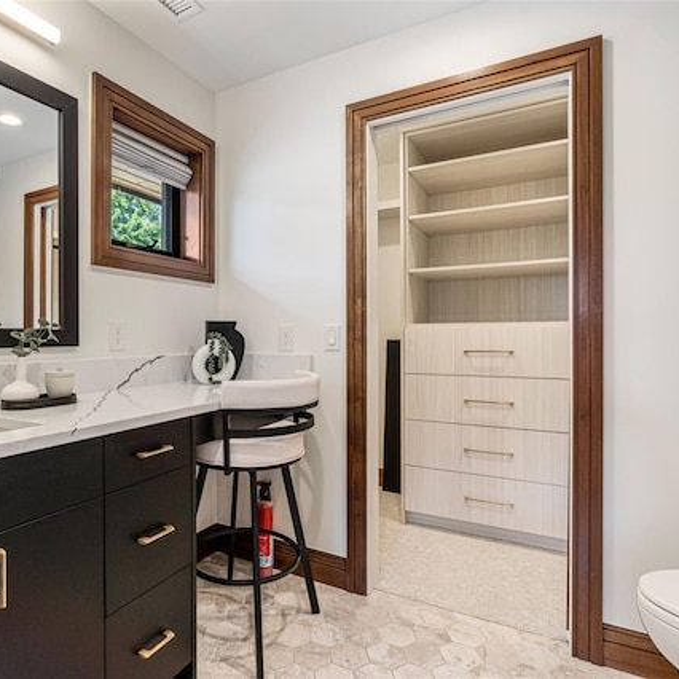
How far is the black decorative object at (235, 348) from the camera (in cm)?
223.8
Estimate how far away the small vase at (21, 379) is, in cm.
145.9
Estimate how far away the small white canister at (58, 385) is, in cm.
155.9
